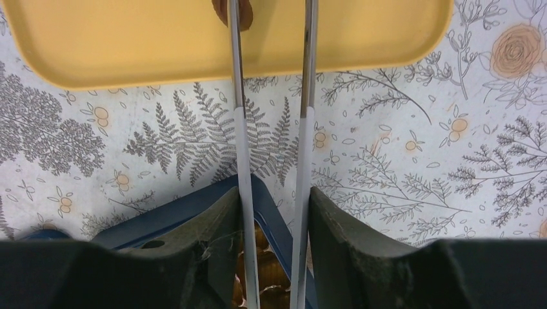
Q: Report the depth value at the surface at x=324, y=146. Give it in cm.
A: 24 centimeters
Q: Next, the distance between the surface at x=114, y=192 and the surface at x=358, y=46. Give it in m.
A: 0.24 meters
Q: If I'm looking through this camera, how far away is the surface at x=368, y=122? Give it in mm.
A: 231 millimeters
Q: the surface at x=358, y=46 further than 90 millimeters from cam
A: yes
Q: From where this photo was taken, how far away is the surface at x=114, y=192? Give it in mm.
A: 252 millimeters
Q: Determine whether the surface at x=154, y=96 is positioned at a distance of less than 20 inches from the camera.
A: yes
